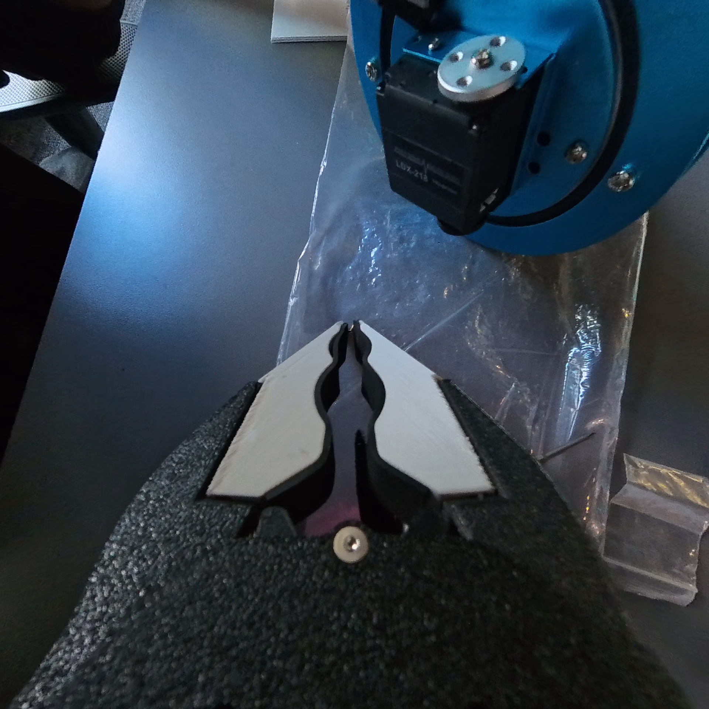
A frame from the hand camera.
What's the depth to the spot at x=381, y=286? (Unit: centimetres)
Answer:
15.7 centimetres
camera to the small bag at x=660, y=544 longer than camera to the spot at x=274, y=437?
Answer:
yes
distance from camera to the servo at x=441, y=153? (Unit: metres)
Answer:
0.089 metres
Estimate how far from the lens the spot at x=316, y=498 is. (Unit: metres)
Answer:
0.073 metres
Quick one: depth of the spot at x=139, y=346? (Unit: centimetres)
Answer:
16.0 centimetres
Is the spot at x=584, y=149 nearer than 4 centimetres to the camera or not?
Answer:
no
